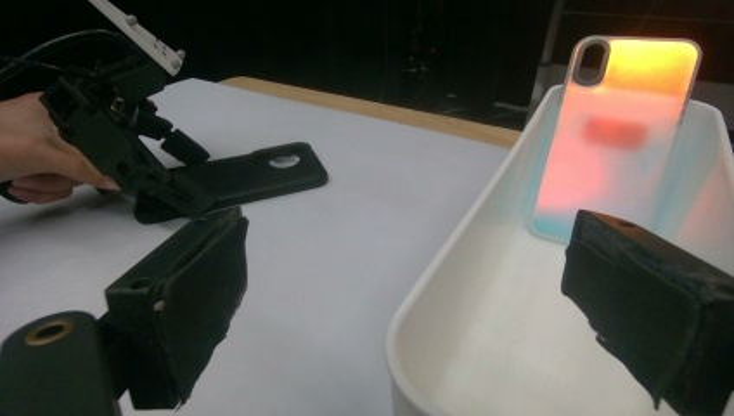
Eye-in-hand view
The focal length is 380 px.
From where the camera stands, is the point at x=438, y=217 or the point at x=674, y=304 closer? The point at x=674, y=304, by the look of it.
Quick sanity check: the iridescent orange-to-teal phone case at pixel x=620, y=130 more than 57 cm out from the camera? no
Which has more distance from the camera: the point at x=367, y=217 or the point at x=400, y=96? Probably the point at x=400, y=96.
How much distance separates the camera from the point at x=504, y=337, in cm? Depth: 21.0 cm.
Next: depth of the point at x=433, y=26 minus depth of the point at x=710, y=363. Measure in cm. The point at x=433, y=26 is farther by 186.1 cm.
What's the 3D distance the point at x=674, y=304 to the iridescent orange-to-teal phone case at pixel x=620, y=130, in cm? Estimated: 23.7 cm.
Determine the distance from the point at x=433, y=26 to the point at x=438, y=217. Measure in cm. Just about 188.9 cm.
